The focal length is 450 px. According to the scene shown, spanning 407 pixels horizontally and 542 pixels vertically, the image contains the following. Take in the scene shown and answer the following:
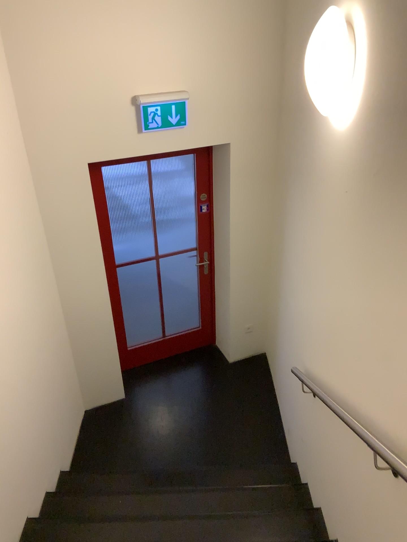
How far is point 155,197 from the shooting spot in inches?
144

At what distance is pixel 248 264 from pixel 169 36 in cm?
184

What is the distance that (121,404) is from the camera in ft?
12.8

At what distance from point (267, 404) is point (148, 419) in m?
1.01

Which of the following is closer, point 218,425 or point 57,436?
point 57,436

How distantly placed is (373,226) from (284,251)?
1.70 m

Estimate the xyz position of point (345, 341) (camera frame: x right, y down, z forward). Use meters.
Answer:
(0.62, 0.33, 1.95)

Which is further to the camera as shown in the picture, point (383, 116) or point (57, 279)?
point (57, 279)

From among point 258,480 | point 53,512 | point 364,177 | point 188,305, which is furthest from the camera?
point 188,305

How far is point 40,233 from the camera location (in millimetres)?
2916

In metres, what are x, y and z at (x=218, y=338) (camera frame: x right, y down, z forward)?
(0.15, 0.71, 4.32)

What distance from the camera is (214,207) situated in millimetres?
3807

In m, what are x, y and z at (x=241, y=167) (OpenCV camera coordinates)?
(0.29, -0.73, 3.38)

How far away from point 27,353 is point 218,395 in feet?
6.25

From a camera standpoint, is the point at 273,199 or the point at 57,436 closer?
the point at 57,436

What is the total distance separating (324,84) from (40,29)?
1650 millimetres

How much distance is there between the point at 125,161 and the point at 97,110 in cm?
37

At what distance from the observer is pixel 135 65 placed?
9.08ft

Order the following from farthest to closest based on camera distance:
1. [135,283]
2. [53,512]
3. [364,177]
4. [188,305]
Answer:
[188,305] → [135,283] → [53,512] → [364,177]

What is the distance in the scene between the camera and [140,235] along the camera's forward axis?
12.4ft

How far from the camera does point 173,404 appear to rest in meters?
3.89

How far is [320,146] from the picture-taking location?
2.26 meters

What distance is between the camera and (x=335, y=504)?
2.17 metres
